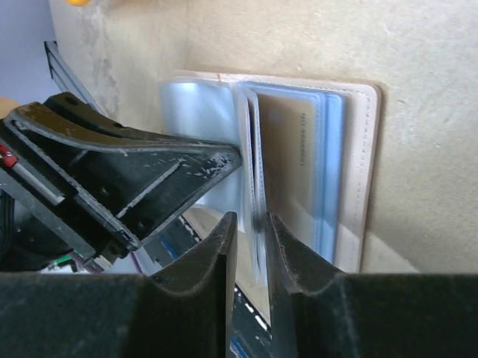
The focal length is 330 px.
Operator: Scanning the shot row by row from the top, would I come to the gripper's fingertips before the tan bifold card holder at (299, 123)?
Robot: No.
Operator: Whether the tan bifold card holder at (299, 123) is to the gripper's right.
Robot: Yes.
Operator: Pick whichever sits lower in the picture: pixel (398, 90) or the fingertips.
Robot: The fingertips are lower in the picture.
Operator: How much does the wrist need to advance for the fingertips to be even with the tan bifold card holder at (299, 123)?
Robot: The tan bifold card holder at (299, 123): 4.1 cm.
